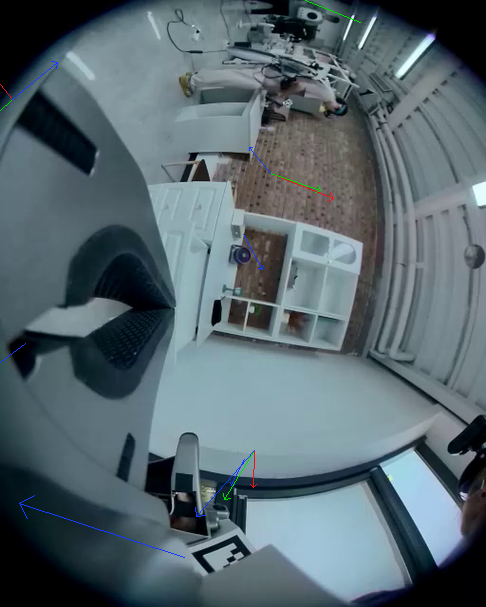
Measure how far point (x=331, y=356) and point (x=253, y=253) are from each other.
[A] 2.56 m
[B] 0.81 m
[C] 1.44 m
C
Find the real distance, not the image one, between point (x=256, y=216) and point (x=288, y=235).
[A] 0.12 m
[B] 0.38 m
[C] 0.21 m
B
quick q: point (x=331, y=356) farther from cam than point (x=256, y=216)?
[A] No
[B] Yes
B
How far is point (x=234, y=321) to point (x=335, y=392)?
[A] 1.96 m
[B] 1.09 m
B
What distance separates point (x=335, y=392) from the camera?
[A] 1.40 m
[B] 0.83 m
B
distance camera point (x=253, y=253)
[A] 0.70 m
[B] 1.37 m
B
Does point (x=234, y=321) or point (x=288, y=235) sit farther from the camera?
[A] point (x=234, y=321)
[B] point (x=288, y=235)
A
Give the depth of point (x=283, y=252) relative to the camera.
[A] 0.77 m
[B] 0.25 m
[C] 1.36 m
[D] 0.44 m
C
